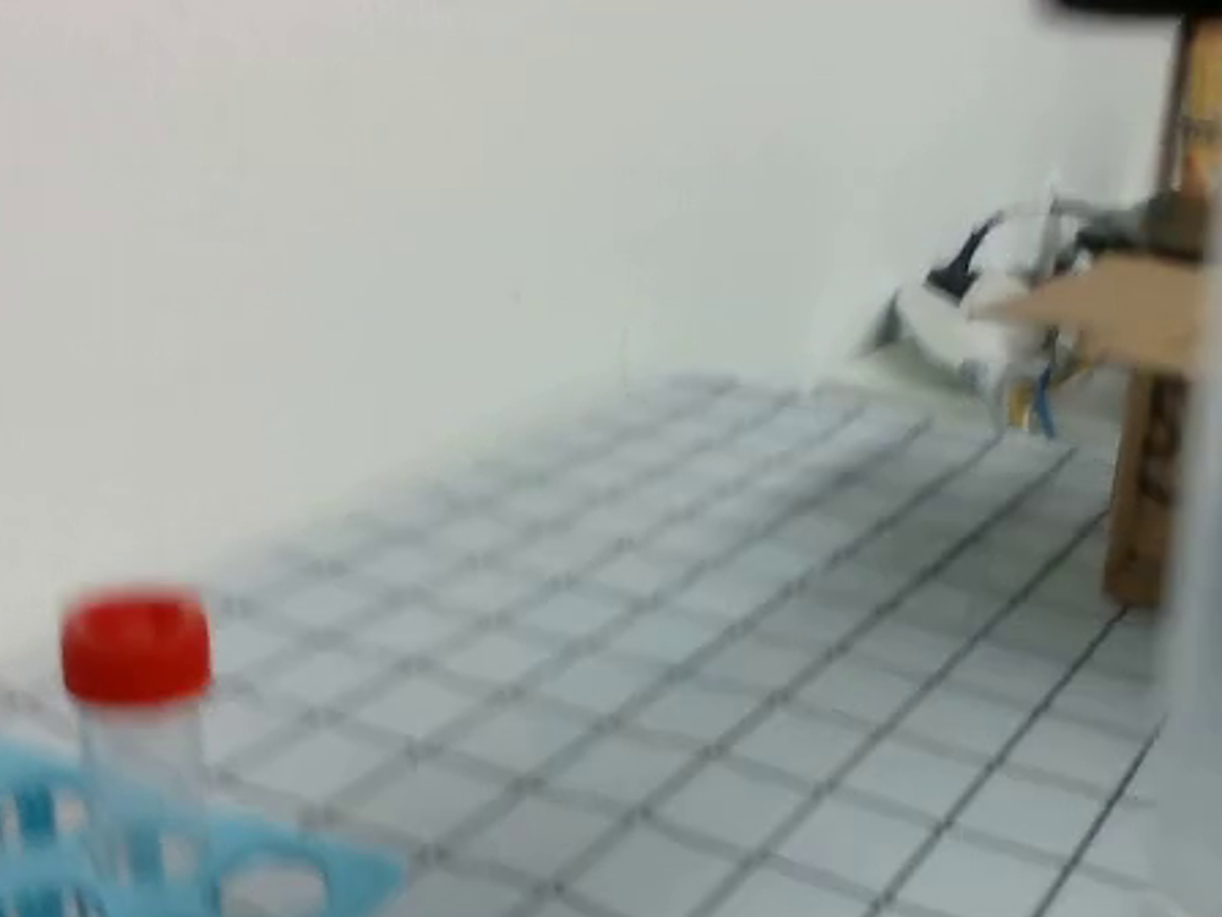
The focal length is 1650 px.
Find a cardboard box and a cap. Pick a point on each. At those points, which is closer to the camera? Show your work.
Cardboard box: at (1136, 309), depth ≈ 66.0 cm
Cap: at (135, 645), depth ≈ 32.7 cm
Comparison: 32.7 < 66.0
Closer: cap
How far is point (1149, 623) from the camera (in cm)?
66.7
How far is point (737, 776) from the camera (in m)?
0.524
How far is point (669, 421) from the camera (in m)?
0.905
